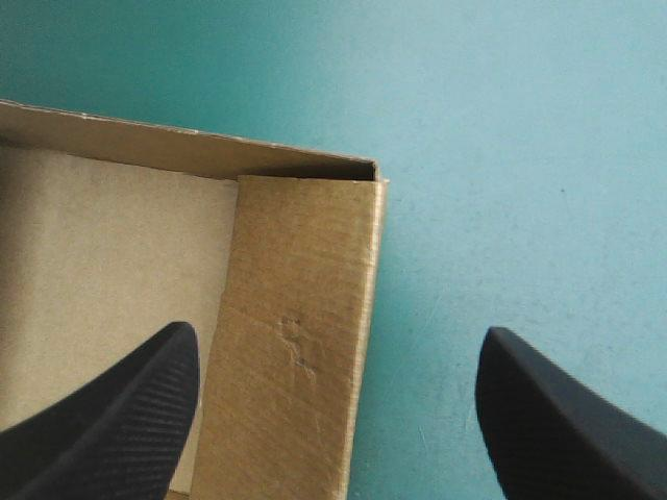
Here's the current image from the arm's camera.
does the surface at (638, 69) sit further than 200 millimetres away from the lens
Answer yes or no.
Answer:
Yes.
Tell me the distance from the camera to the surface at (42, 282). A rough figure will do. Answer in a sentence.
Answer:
Looking through the camera, the surface at (42, 282) is about 304 millimetres away.
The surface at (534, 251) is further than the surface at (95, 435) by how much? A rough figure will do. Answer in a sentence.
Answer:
Along the depth axis, the surface at (534, 251) lies beyond the surface at (95, 435) by 215 millimetres.
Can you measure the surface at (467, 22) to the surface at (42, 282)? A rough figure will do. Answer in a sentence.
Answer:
Taking depth into account, the surface at (467, 22) and the surface at (42, 282) are 294 millimetres apart.
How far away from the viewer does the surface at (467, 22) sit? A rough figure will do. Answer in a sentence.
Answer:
The distance between the lens and the surface at (467, 22) is 309 millimetres.
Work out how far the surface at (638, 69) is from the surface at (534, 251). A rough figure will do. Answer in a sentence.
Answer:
Measured in 3D, the distance from the surface at (638, 69) to the surface at (534, 251) is 121 millimetres.
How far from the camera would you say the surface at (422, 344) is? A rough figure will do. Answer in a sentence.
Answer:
From the lens, the surface at (422, 344) is about 288 millimetres away.
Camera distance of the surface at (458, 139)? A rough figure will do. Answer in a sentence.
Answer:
From the lens, the surface at (458, 139) is about 301 millimetres away.
